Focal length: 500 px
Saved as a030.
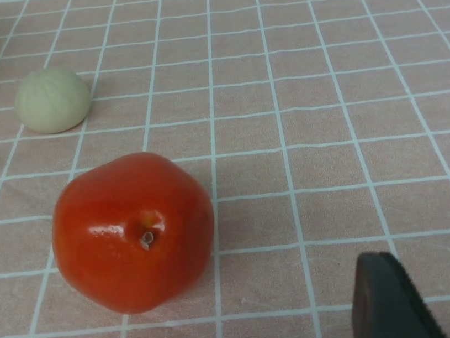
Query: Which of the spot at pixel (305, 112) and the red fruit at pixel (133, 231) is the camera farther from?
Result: spot at pixel (305, 112)
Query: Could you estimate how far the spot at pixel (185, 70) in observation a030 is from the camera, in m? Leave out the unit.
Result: 0.424
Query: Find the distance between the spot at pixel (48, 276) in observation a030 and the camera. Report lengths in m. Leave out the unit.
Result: 0.287
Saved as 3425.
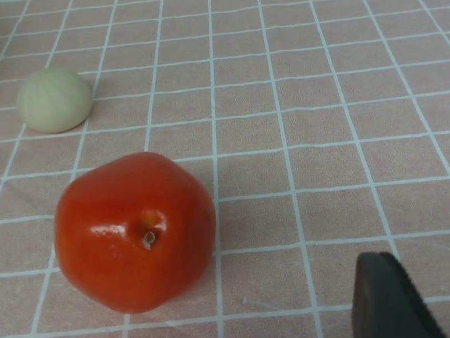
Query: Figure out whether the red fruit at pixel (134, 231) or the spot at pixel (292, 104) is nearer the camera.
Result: red fruit at pixel (134, 231)
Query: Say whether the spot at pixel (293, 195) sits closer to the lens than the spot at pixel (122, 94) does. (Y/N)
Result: Y.
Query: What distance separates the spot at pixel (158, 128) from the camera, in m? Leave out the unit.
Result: 0.374
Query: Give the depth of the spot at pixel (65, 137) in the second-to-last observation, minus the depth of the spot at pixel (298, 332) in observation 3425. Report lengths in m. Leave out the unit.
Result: 0.125
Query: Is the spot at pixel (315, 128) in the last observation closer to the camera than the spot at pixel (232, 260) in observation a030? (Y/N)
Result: N.
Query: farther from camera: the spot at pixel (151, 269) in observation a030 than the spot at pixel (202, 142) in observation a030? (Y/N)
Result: N.
